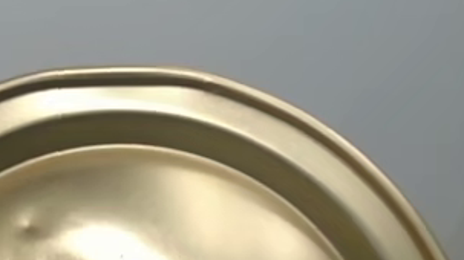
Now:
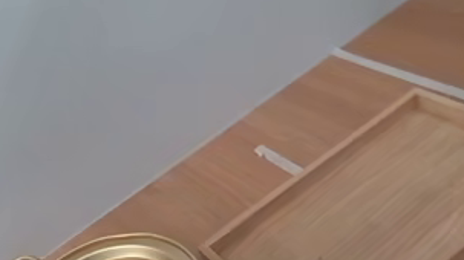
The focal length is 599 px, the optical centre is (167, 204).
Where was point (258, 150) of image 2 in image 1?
out of view
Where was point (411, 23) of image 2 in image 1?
out of view
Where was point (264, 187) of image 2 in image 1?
out of view
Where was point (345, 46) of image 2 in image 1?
out of view
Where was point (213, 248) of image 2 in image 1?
out of view
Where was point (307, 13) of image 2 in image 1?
out of view
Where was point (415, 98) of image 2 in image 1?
out of view
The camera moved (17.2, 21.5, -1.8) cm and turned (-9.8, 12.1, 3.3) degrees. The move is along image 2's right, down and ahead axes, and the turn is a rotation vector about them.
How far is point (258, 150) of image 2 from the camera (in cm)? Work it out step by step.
Match in image 1: out of view, so can't triangulate
Depth ≈ 61.7 cm
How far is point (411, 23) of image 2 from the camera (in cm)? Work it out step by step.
Match in image 1: out of view, so can't triangulate
Depth ≈ 67.7 cm
